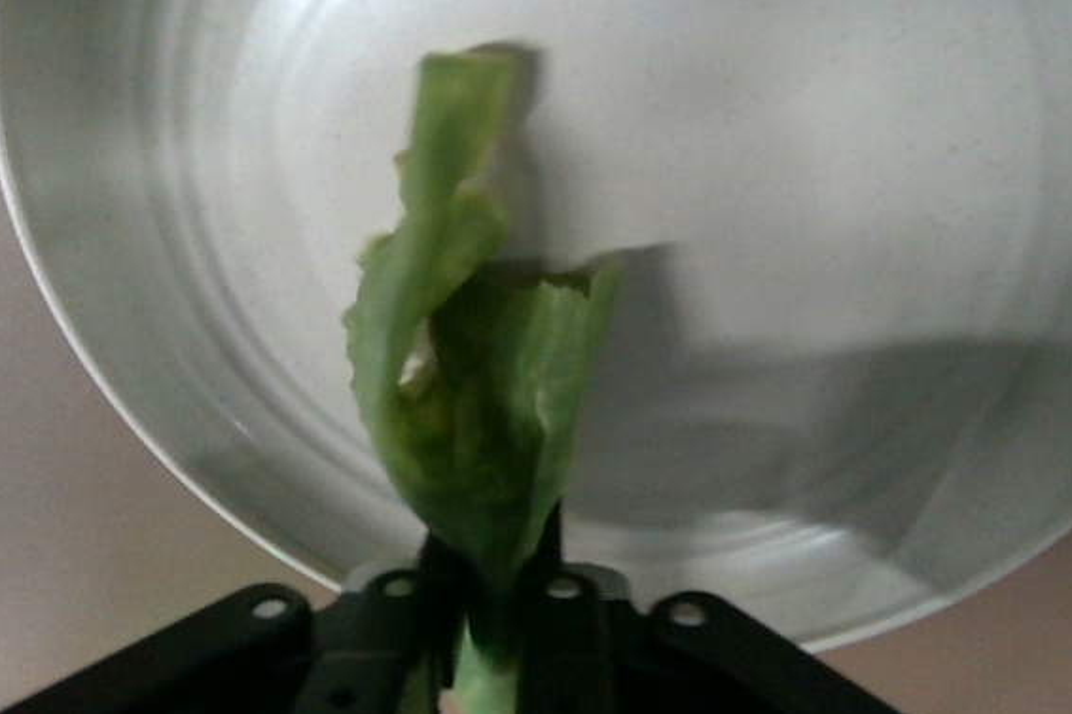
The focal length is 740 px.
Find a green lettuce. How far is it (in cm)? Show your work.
Position in the image: (468, 347)
Opposite edges: (348, 352), (578, 408)
Size in pixels = √((578 − 348)² + (408 − 352)²) = 237 px
Physical size ≈ 4.2 cm
Distance = focal length × physical size ÷ size in pixels = 740 × 4.2 ÷ 237 = 13.1 cm
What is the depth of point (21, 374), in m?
0.194
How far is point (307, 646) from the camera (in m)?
0.110
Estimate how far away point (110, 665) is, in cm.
10.0
